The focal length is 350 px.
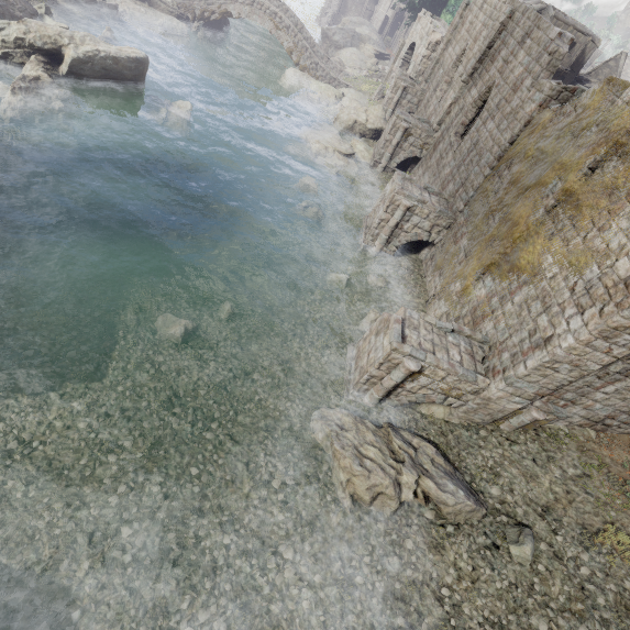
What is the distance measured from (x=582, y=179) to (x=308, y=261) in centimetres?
1066

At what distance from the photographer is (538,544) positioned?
31.4 ft

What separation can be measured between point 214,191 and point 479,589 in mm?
19929

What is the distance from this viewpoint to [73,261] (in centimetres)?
1296

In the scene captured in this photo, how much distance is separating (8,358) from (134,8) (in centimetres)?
3304

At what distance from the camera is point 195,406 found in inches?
413

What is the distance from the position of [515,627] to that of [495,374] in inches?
243

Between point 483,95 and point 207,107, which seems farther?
point 207,107

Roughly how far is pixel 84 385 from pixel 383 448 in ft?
29.1

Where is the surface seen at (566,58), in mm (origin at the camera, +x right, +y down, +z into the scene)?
(25480, -25931, 37581)

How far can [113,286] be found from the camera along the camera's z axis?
12.8 meters

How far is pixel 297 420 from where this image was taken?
36.6 feet

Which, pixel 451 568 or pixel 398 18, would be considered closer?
pixel 451 568

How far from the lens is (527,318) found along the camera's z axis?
1087 centimetres

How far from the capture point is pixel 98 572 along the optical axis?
23.8 feet

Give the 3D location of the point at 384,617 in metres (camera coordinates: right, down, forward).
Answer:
(1.60, 7.07, 8.03)

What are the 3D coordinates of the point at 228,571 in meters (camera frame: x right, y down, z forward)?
(-2.04, 5.99, 7.94)

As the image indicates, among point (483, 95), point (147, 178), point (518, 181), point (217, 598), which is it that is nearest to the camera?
point (217, 598)

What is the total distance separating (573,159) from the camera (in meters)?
11.0

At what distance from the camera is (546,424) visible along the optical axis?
12.1 meters

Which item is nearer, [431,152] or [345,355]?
[345,355]

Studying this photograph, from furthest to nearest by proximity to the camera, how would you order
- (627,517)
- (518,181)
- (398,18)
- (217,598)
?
(398,18) → (518,181) → (627,517) → (217,598)

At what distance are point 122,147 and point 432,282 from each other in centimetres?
1784
